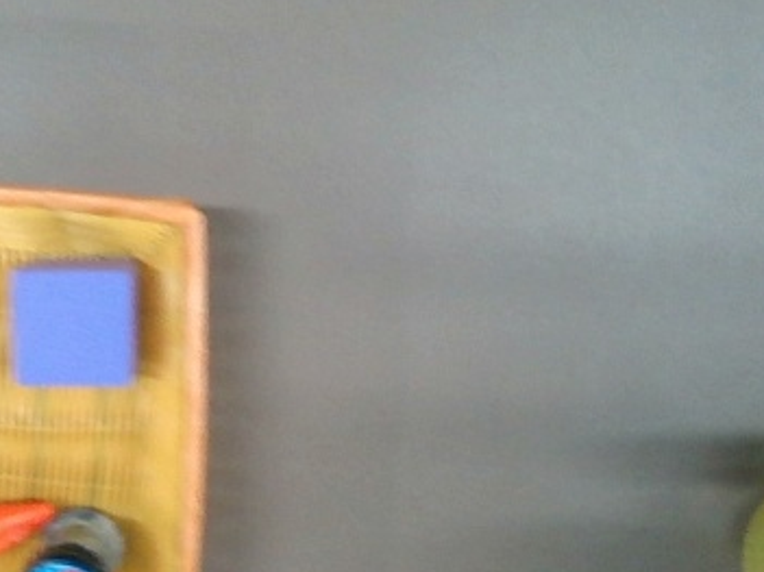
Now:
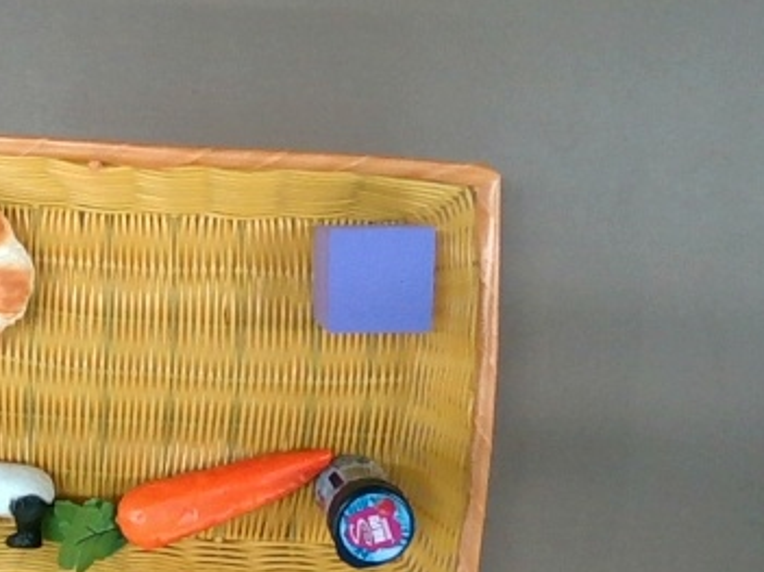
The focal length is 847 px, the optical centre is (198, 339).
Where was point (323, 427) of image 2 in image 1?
[53, 476]
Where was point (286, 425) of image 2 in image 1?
[14, 472]
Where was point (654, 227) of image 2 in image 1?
[419, 264]
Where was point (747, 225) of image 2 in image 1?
[523, 263]
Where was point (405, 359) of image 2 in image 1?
[135, 407]
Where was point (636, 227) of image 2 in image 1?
[399, 263]
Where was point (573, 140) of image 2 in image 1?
[327, 166]
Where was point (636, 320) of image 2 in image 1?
[401, 366]
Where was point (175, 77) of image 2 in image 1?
out of view
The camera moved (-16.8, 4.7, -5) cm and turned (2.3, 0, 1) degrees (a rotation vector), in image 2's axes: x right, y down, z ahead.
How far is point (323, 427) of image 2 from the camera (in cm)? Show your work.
In image 1: (53, 476)
Lens distortion: small
Without the rotation = (53, 476) rotated by (-2.3, 0, -1) degrees = (55, 514)
Parallax in x = 55 - 323 = -268 px
Pixels from centre = 55 - 198 = -143 px
Depth = (focal length * move right - pixels from centre * move ahead) / parallax = (847 * (-16.8) - (-143) * (-5)) / (-268) = (-14229.6 - 715) / (-268) = -14944.6 / (-268) = 55.8 cm
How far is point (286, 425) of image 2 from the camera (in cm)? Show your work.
In image 1: (14, 472)
Lens distortion: small
Without the rotation = (14, 472) rotated by (-2.3, 0, -1) degrees = (15, 510)
Parallax in x = 15 - 286 = -271 px
Pixels from centre = 15 - 198 = -183 px
Depth = (focal length * move right - pixels from centre * move ahead) / parallax = (847 * (-16.8) - (-183) * (-5)) / (-271) = (-14229.6 - 915) / (-271) = -15144.6 / (-271) = 55.9 cm
